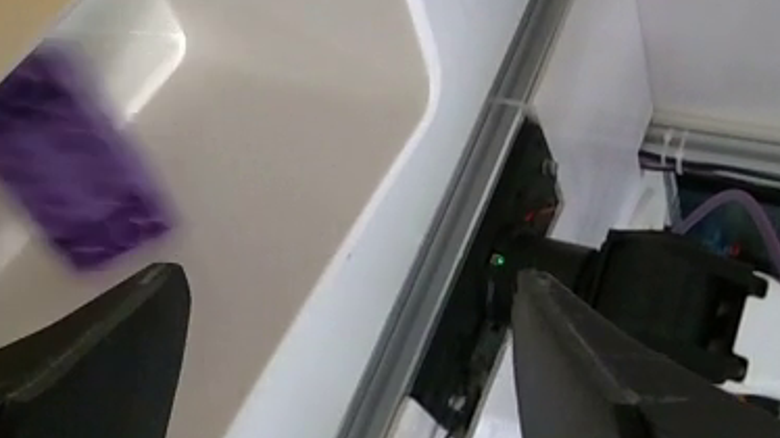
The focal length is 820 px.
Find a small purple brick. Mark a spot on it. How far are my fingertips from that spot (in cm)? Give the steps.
Where the fingertips would meet: at (337, 287), depth ≈ 14.9 cm
Small purple brick: at (40, 130), depth ≈ 20.2 cm
Forward = object depth − fingertip depth = 20.2 − 14.9 = 5.3 cm
Right of the fingertips ≈ -7.6 cm
Down from the fingertips ≈ -3.3 cm
Distance = √(forward² + right² + down²) = √(5.3² + (-7.6)² + (-3.3)²) = 9.8 cm
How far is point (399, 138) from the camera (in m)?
0.234
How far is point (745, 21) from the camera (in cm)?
64.1
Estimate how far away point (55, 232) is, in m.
0.216
